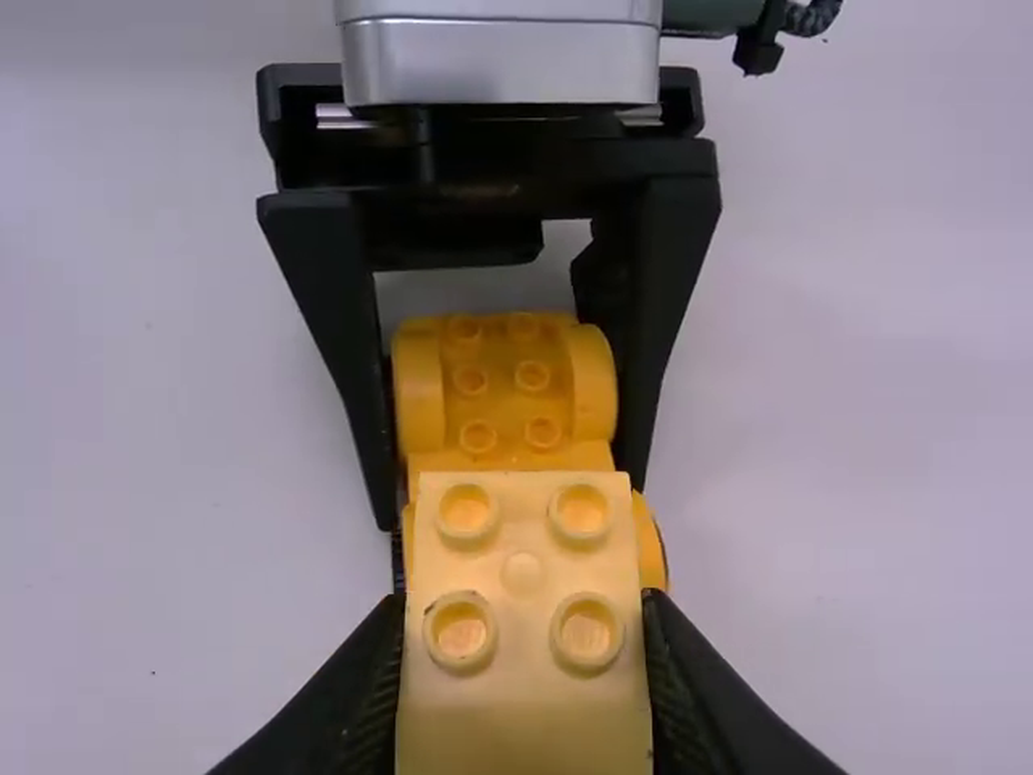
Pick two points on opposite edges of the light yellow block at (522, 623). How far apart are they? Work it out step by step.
True span ≈ 3.1 cm
Edges: (405, 623), (641, 623)
Span in the image = 641 - 405 = 236 px
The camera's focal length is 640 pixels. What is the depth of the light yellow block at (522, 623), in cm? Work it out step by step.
Distance from the camera = focal length · true span / span in the image = 640 · 3.1 / 236 = 8.4 cm
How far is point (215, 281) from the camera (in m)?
0.203
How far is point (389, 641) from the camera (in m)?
0.078
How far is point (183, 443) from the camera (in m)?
0.173
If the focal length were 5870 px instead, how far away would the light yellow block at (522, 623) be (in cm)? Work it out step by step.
Distance from the camera = focal length · true span / span in the image = 5870 · 3.1 / 236 = 77.1 cm
